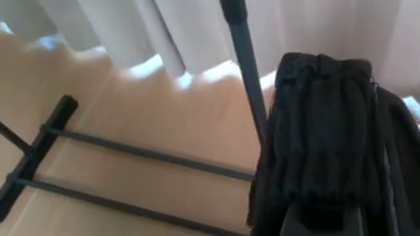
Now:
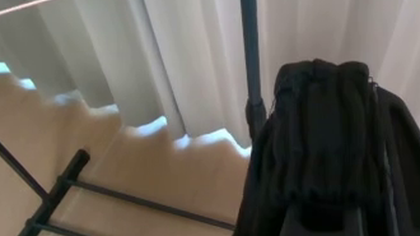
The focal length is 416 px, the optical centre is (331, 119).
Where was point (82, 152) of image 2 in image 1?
[67, 98]
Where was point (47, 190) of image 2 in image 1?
[29, 142]
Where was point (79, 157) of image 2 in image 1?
[64, 104]
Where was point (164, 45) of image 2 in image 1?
out of view
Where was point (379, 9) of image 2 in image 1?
out of view
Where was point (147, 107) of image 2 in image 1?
[136, 42]
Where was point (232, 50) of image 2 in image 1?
out of view
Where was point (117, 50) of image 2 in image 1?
out of view
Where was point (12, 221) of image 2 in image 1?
out of view
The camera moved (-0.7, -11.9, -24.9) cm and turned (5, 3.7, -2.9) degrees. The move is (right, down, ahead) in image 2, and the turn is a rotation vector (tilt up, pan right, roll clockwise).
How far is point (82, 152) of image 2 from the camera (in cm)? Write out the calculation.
Same point in image 1: (67, 98)
Lens distortion: small
Without the rotation = (67, 98) rotated by (-5, -3.7, 2.9) degrees = (29, 120)
Shift in x = 29 - 82 = -53 px
Pixels from centre = 29 - 331 = -302 px
Depth = (focal length * move right - pixels from centre * move ahead) / shift = (416 * (-0.7) - (-302) * (-24.9)) / (-53) = (-291.2 - 7519.8) / (-53) = -7811 / (-53) = 147.4 cm
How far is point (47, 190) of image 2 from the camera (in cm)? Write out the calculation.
Same point in image 1: (29, 142)
Lens distortion: too large to triangulate
Estimated depth ≈ 140.4 cm
